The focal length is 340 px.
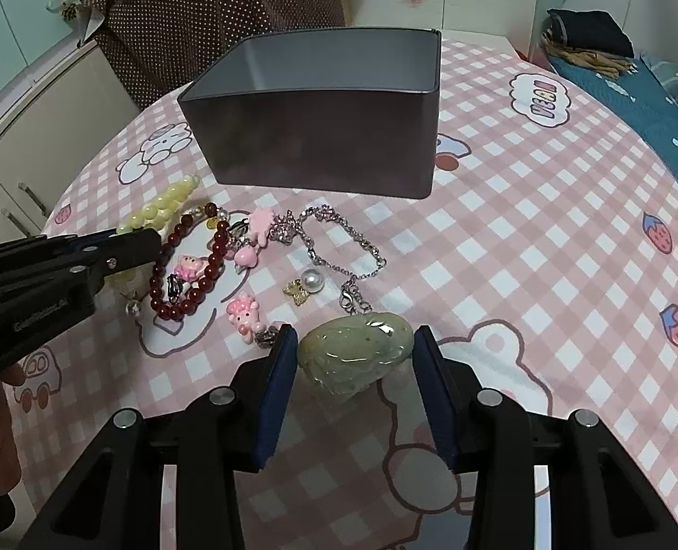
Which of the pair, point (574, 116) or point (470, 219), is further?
point (574, 116)

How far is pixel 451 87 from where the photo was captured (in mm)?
238

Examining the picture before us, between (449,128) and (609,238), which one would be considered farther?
(449,128)

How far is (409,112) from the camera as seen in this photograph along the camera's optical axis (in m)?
0.131

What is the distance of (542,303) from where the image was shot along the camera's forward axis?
0.139 metres

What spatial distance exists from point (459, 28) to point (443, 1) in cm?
13.1

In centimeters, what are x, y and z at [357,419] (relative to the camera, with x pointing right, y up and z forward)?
(0.7, -5.9, 12.8)

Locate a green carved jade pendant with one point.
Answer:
[355, 350]

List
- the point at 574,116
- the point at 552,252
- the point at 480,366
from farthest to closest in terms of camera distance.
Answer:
the point at 574,116
the point at 552,252
the point at 480,366

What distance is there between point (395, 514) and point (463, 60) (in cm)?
35.6

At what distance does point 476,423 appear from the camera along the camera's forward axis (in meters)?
0.072

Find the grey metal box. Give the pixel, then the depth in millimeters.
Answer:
(322, 135), 157 millimeters

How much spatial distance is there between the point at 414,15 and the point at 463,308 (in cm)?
134.6

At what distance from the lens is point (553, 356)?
12.5 centimetres

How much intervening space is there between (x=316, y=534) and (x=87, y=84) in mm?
952

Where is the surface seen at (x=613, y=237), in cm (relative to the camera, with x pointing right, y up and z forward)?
(16.1, 1.8, 14.8)

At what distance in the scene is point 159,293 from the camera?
0.555ft

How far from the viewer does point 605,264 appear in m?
0.141

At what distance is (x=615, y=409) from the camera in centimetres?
10.5
